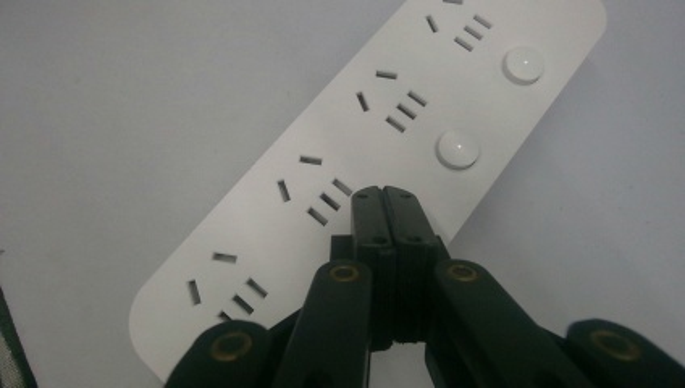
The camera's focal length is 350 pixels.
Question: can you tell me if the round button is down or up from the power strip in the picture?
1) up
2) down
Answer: 1)

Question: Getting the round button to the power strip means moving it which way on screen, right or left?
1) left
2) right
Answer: 1)

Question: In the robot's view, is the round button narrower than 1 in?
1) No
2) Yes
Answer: 2)

